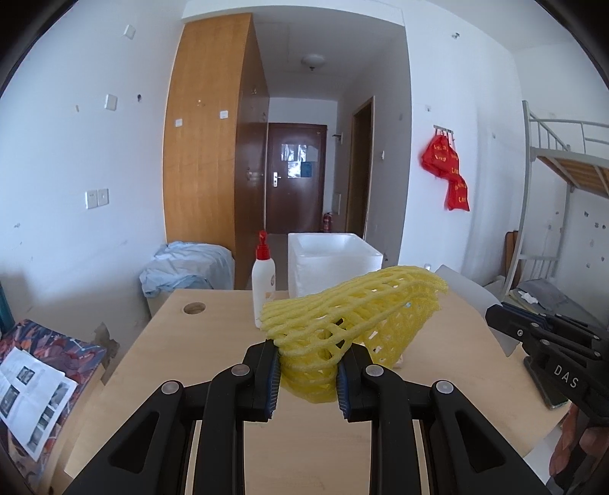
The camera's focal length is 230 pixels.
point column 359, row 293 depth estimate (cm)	11
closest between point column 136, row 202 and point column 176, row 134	point column 136, row 202
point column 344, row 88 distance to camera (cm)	281
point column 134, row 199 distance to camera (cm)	114
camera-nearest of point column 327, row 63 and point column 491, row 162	point column 491, row 162
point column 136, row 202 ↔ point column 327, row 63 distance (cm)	257
